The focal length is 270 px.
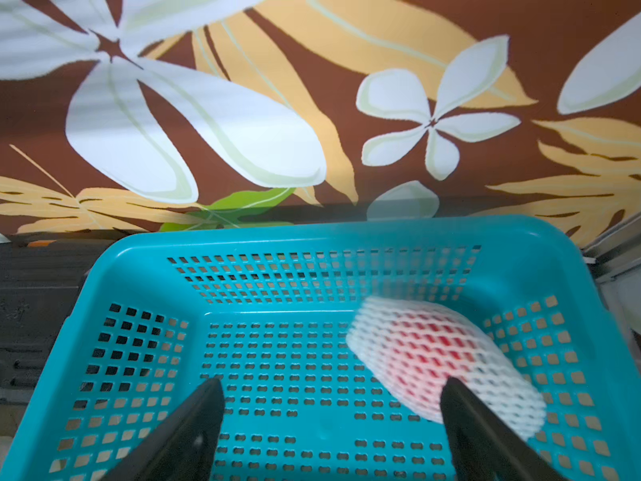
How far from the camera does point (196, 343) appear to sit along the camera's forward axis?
28.6cm

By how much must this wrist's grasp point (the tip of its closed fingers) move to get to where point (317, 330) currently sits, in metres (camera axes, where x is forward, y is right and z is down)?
(0.175, -0.006, 0.033)

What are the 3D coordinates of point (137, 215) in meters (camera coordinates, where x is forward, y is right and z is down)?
(0.285, -0.187, -0.024)

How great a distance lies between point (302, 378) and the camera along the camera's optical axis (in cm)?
25.4

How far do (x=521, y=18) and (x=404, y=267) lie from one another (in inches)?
5.99

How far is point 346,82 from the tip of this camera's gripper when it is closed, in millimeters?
141

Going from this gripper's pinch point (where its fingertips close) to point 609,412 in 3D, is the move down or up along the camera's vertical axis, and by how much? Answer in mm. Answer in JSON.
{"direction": "down", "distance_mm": 36}

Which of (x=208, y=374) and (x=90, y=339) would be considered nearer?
(x=90, y=339)

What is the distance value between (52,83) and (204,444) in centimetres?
20.2

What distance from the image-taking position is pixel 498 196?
22.1 centimetres

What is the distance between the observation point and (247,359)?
10.66 inches

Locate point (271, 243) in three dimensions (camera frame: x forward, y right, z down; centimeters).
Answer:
(20.5, -3.6, 0.2)

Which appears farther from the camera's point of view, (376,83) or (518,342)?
(518,342)

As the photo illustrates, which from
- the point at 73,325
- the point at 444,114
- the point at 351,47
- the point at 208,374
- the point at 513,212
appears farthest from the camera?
the point at 208,374

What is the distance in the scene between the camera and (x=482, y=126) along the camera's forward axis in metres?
0.165

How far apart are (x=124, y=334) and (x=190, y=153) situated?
0.159m

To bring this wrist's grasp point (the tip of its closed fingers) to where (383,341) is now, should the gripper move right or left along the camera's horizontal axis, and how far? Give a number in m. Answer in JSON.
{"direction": "right", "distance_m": 0.044}

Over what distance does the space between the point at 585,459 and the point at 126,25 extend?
0.329 metres

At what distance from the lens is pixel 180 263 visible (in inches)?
9.30

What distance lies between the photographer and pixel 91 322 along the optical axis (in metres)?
0.217

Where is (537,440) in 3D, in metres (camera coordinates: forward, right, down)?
(0.185, 0.154, 0.132)

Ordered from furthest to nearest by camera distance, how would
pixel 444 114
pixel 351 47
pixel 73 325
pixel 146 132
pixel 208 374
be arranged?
pixel 208 374 → pixel 73 325 → pixel 146 132 → pixel 444 114 → pixel 351 47

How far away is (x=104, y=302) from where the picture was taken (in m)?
0.228

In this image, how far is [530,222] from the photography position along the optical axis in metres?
0.180

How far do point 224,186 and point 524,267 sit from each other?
0.243 m

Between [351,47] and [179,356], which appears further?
[179,356]

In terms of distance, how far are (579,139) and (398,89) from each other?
12.6 cm
